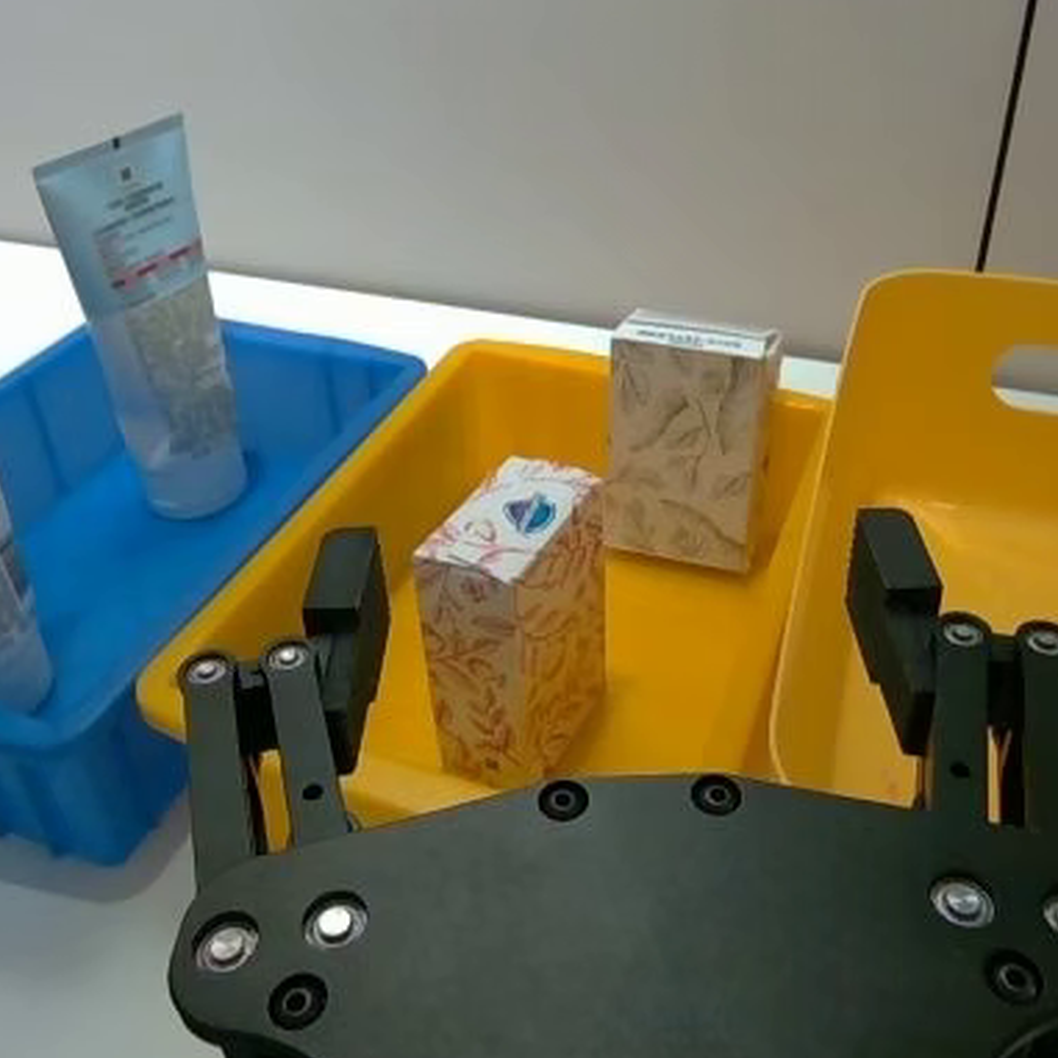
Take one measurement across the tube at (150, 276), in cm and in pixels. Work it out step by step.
Real span ≈ 16.8 cm
Endpoints: (106, 144), (227, 505)
Span in pixels = √((227 − 106)² + (505 − 144)²) = 381 px
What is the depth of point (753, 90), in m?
0.575
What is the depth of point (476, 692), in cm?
34.7
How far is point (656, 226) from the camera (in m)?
0.634
